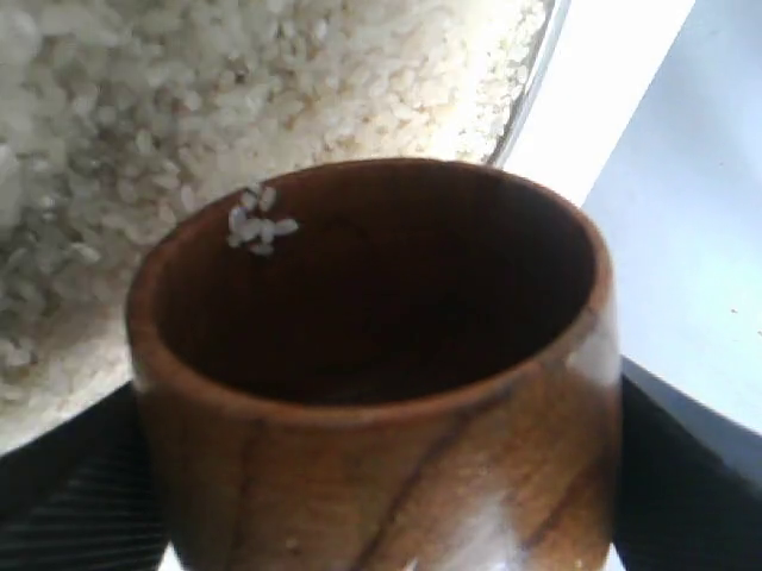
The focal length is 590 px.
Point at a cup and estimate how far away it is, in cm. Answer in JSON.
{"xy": [382, 395], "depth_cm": 12.6}
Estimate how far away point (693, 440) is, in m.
0.08
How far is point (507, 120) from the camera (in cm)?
17.3
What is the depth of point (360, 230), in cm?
11.6
